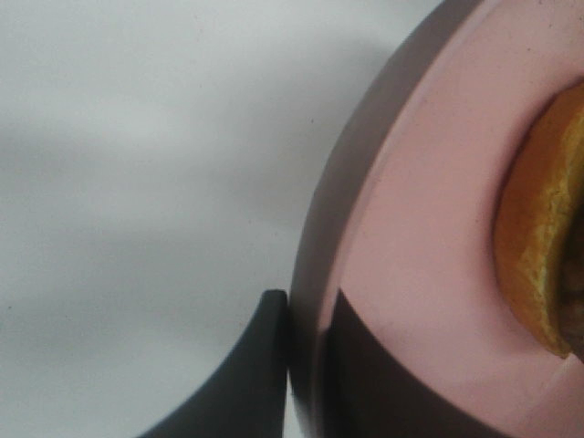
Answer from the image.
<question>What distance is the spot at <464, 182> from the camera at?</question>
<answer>Roughly 13.3 cm</answer>
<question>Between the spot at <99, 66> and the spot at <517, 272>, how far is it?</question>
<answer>Roughly 16.8 cm</answer>
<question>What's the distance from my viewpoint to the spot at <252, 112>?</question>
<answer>Roughly 22.3 cm</answer>
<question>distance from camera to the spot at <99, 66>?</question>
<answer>Roughly 18.1 cm</answer>
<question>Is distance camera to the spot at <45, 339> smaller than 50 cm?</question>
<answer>Yes</answer>
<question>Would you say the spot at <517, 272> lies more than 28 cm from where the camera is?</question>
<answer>No</answer>
